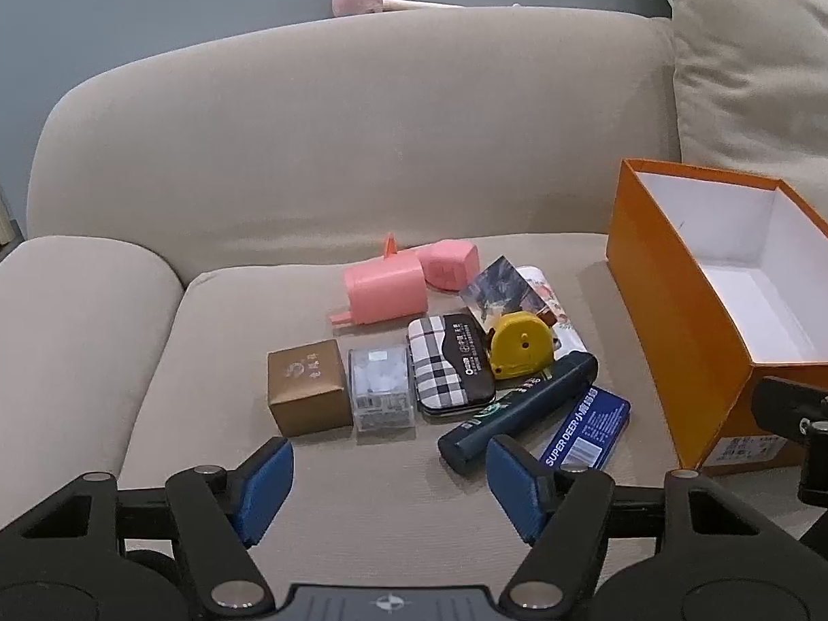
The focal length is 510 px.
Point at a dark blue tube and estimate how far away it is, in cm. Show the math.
Pixel: (520, 413)
Opposite edges: (509, 393), (532, 428)
Size in pixels = √((532 - 509)² + (428 - 393)²) = 42 px
True size ≈ 2.9 cm
Depth = focal length × true size / size in pixels = 510 × 2.9 / 42 = 35.2 cm
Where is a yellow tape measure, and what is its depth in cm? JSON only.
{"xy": [521, 343], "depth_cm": 37.6}
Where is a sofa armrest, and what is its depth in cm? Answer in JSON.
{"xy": [13, 362], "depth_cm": 36.7}
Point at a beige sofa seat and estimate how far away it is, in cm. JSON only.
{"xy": [373, 505], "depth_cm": 32.9}
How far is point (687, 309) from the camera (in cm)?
32.3
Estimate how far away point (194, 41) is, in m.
0.752
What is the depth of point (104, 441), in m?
0.394
